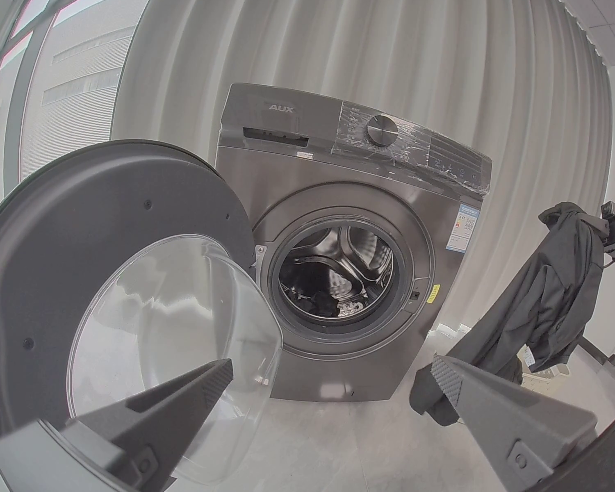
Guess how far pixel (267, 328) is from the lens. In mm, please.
Approx. 310 millimeters
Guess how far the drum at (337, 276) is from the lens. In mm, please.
Approx. 783 millimeters
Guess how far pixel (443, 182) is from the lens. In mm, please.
Approx. 376 millimeters
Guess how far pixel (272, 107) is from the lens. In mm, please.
Approx. 337 millimeters
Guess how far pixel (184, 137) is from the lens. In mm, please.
Approx. 694 millimeters
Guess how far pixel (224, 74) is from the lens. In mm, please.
Approx. 620 millimeters
